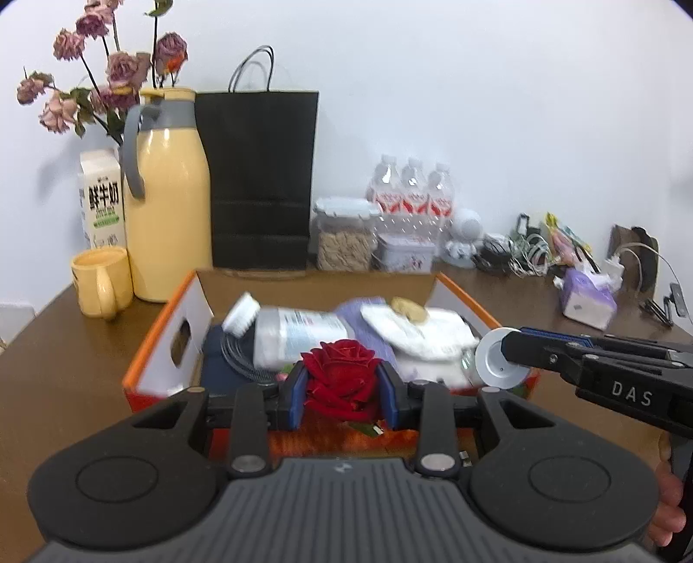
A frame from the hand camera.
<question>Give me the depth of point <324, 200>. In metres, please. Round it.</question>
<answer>0.60</answer>
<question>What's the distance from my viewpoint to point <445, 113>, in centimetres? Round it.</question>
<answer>63</answer>
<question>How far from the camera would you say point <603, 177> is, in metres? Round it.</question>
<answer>0.76</answer>
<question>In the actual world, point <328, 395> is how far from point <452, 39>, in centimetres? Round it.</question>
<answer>79</answer>
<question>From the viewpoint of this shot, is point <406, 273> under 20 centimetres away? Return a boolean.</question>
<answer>False</answer>
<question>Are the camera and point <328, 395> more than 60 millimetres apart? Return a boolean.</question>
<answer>True</answer>
